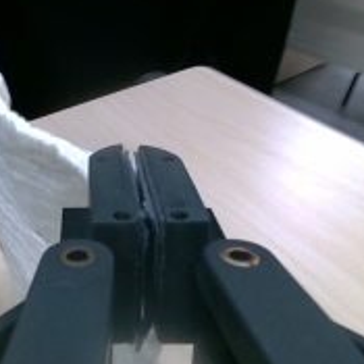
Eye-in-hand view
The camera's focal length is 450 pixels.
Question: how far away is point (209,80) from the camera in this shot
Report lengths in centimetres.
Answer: 78.2 centimetres

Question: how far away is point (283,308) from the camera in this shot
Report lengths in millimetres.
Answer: 63 millimetres

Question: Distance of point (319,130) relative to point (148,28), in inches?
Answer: 32.0 inches

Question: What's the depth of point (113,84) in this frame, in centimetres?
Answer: 132.2 centimetres

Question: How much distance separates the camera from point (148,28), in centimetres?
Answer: 132.1 centimetres

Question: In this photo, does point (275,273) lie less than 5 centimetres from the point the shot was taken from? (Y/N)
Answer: N

